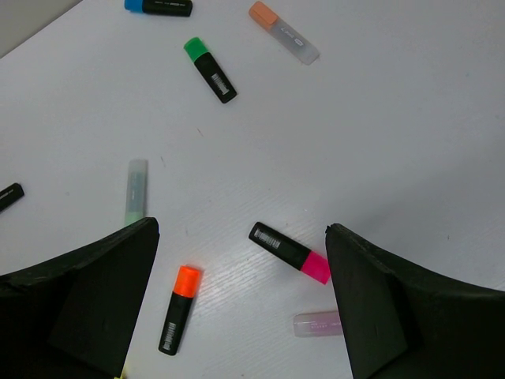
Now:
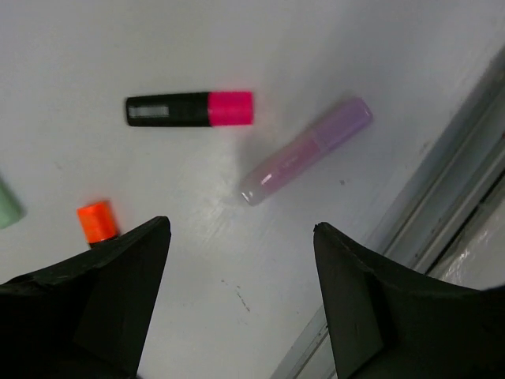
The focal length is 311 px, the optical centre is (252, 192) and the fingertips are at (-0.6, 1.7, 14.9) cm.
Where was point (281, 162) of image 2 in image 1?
[330, 320]
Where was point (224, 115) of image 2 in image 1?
[311, 270]
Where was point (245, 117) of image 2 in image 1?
[322, 278]
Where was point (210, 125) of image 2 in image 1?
[299, 269]
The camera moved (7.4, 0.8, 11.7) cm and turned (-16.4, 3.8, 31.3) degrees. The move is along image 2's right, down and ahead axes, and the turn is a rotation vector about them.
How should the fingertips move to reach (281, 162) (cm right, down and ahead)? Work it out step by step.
Same point in image 1: (330, 320)
Lens distortion: small
With the camera's turn undone = (330, 320) rotated by (16.4, -3.8, -31.3) degrees = (334, 179)
Shift in x = 334 - 281 = 53 px
Pixels from centre = 334 - 252 = 82 px
Depth = (focal length * move right - pixels from centre * move ahead) / shift = (311 * 7.4 - 82 * 11.7) / 53 = (2301.4 - 959.4) / 53 = 1342 / 53 = 25.3 cm
Right of the camera = (x - centre x) * depth / focal length = (281 - 252) * 25.3 / 311 = 2.4 cm
Down from the camera = (y - centre y) * depth / focal length = (162 - 192) * 25.3 / 311 = -2.4 cm
From the fingertips = (right, down, depth) - fingertips = (2.4, -2.4, 25.3) - (-0.6, 1.7, 14.9) = (3.0, -4.1, 10.4) cm
Would closing now pinch that exact spot? no
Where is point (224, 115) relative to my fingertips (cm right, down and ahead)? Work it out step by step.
Same point in image 1: (311, 270)
Lens distortion: small
With the camera's turn undone = (311, 270) rotated by (16.4, -3.8, -31.3) degrees = (297, 148)
Shift in x = 297 - 224 = 73 px
Pixels from centre = 297 - 252 = 45 px
Depth = (focal length * move right - pixels from centre * move ahead) / shift = (311 * 7.4 - 45 * 11.7) / 73 = (2301.4 - 526.5) / 73 = 1774.9 / 73 = 24.3 cm
Right of the camera = (x - centre x) * depth / focal length = (224 - 252) * 24.3 / 311 = -2.2 cm
Down from the camera = (y - centre y) * depth / focal length = (115 - 192) * 24.3 / 311 = -6.0 cm
From the fingertips = (right, down, depth) - fingertips = (-2.2, -6.0, 24.3) - (-0.6, 1.7, 14.9) = (-1.6, -7.7, 9.4) cm
Would closing now pinch that exact spot? no
